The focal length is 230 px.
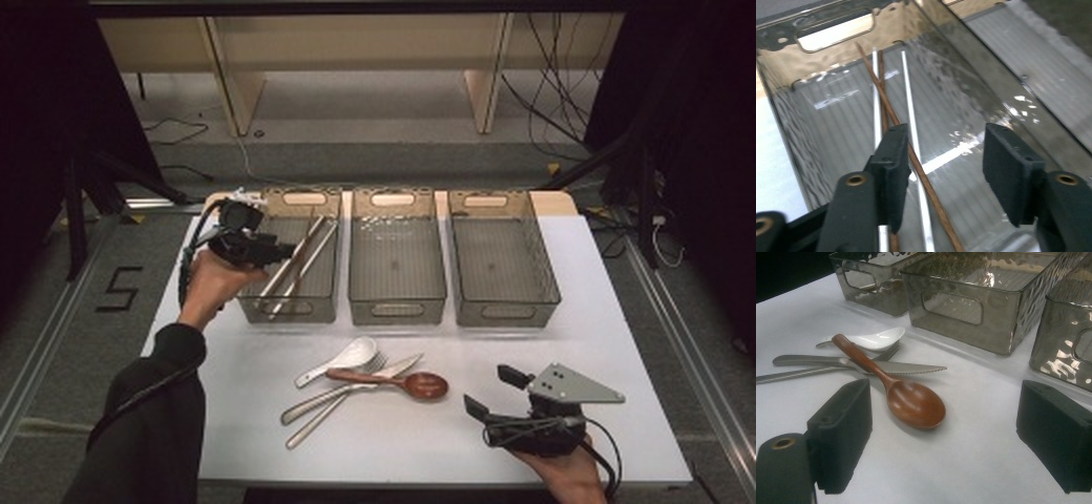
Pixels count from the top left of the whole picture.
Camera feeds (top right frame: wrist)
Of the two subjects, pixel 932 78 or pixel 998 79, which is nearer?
pixel 998 79

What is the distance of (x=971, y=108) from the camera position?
0.753 feet

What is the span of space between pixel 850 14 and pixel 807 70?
8.3 centimetres

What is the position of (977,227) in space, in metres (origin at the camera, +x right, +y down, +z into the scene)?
(0.048, 0.092, 0.204)

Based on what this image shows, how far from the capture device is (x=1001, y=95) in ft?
0.698

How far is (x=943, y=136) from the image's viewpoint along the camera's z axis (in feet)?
0.798

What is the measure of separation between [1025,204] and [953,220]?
0.147 m

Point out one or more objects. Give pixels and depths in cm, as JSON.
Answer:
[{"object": "thin brown wooden chopstick", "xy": [917, 167], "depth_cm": 22.3}]

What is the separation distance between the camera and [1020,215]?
74mm

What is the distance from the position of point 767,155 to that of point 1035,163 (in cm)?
25.0

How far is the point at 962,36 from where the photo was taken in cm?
22.1

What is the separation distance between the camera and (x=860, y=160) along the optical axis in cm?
22.8

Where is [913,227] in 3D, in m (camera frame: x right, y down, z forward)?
(-0.009, 0.090, 0.202)

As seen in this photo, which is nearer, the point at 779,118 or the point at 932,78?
the point at 779,118

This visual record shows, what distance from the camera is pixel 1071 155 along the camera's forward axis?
173 mm

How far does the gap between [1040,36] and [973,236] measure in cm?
28.0

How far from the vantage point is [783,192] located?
0.702 ft

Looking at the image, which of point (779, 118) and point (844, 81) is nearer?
point (779, 118)
